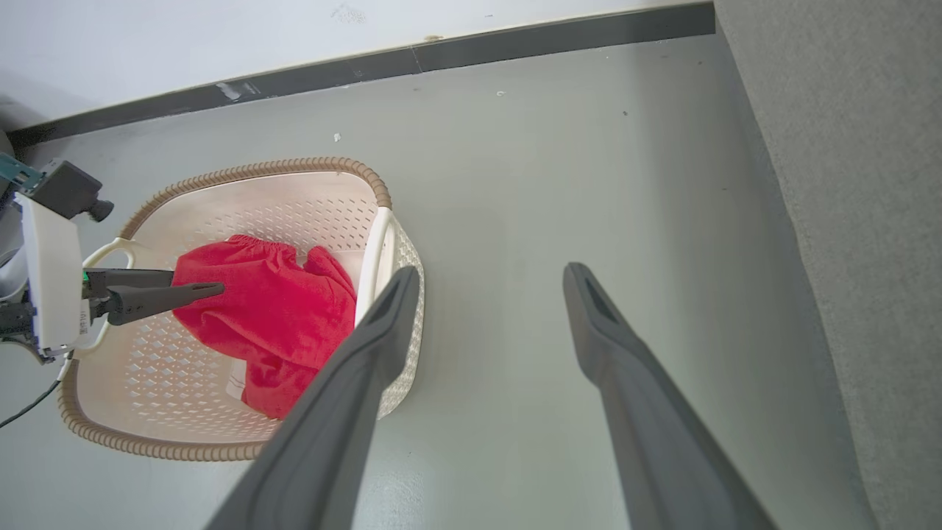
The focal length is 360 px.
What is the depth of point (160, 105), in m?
0.638
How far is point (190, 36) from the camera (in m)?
0.510
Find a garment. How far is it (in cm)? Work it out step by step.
Position in the image: (276, 322)
Edge pixels: (216, 350), (332, 257)
Apparent size = sqrt((332 - 216)**2 + (350 - 257)**2) = 149 px
True size ~ 14.0 cm
Depth = focal length * true size / apparent size = 360 * 14.0 / 149 = 33.8 cm
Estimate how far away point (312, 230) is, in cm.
38.9
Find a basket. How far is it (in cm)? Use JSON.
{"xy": [145, 402], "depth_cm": 30.9}
